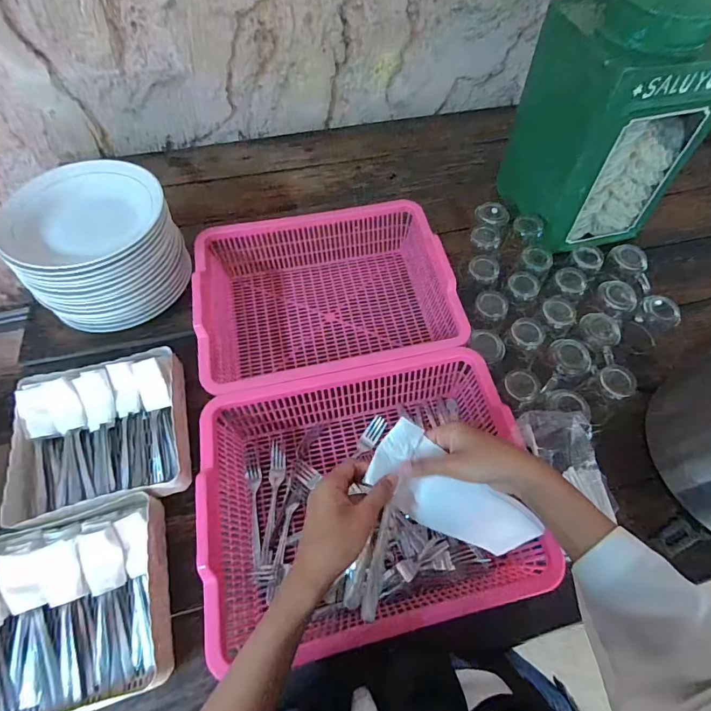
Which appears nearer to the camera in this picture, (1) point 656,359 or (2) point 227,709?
(2) point 227,709

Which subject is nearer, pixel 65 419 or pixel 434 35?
pixel 65 419

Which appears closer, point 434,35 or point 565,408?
point 565,408

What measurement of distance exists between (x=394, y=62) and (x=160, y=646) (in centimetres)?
112.5

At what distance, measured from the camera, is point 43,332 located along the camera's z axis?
75.6cm

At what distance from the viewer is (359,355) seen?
714mm

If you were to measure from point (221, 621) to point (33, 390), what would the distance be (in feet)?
1.372

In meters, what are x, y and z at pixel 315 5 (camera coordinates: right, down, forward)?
(-0.075, -0.687, 0.810)

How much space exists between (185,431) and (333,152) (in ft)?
2.315

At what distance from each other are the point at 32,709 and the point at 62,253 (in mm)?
571

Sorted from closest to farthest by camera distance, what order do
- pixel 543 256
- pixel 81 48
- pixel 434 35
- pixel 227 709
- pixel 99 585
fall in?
pixel 227 709, pixel 99 585, pixel 543 256, pixel 81 48, pixel 434 35

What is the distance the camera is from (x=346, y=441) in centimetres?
64.6

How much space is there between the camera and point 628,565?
1.125 feet

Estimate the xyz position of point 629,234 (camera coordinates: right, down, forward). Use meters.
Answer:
(0.534, -0.237, 0.779)

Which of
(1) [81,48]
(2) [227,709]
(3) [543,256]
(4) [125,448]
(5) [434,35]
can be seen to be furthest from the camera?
(5) [434,35]

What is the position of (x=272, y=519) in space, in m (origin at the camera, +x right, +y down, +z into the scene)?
(-0.108, 0.220, 0.592)

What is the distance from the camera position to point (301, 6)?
0.809 metres

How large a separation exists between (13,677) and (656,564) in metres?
0.671

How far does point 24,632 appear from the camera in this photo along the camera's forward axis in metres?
0.525

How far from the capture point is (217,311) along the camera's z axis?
0.705 meters

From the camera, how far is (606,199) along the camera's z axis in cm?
72.7

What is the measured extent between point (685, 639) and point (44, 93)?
129.2 centimetres

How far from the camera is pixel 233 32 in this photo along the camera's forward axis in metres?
0.837
